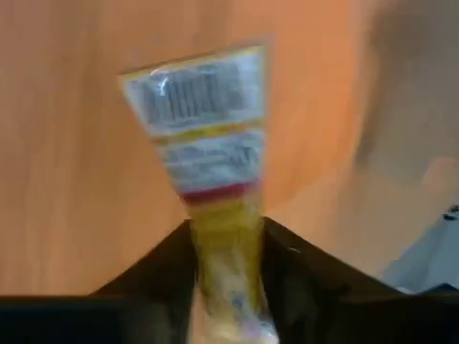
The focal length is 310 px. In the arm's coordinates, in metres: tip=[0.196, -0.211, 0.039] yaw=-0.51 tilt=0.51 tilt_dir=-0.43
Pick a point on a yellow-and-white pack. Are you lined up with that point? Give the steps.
Yellow-and-white pack: pixel (201, 114)
Where the gripper would land: (170, 186)
Error right in the picture ≈ -0.018 m (as if seen from straight overhead; perspective puts the point's pixel right of the landing spot)
Error up in the picture ≈ 0.042 m
Picture right, in the arm's axes = (cos(yaw), sin(yaw)) = (cos(-0.51), sin(-0.51)) = (0.873, -0.488)
Picture up, in the arm's axes = (-sin(yaw), cos(yaw)) = (0.488, 0.873)
Move = error right · picture right + error up · picture up = -0.018 · (0.873, -0.488) + 0.042 · (0.488, 0.873) = (0.005, 0.045) m
Goal = tip + move = (0.196, -0.211) + (0.005, 0.045) = (0.201, -0.166) m
Length of the move = √(0.005² + 0.045²) = 0.045 m
Lined up (within 0.02 m)? 0.045 ≥ 0.02, so no
